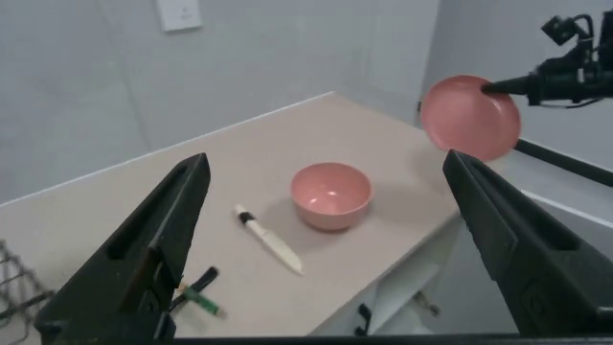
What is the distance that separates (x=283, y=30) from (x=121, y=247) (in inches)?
34.61

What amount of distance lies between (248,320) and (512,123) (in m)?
0.554

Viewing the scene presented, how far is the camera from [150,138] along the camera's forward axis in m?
0.760

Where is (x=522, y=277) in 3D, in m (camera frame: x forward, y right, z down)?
(0.081, 0.057, 0.027)

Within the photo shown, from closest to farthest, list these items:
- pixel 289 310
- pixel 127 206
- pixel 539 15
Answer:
1. pixel 289 310
2. pixel 127 206
3. pixel 539 15

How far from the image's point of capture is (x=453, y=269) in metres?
0.917

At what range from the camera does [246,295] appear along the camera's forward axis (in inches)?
18.24

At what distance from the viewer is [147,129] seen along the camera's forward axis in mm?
744

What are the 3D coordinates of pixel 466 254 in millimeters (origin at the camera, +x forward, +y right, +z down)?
(860, 444, 219)

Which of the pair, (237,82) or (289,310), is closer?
(289,310)

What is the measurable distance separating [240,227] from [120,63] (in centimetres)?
42.5

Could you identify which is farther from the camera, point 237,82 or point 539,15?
point 539,15

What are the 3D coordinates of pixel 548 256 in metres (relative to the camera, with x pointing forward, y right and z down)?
(0.073, 0.058, 0.019)

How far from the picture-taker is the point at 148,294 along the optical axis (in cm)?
7.7

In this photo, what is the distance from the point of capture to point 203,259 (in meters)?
0.517

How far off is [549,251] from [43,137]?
0.801 meters

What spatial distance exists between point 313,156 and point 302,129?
148 mm

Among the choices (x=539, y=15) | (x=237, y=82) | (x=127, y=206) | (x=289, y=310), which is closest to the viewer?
(x=289, y=310)

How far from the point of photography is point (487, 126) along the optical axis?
582 mm

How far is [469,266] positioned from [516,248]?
0.918 m

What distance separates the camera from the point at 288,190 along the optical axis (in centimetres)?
67.1

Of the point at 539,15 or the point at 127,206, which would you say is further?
the point at 539,15

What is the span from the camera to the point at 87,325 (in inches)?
2.40
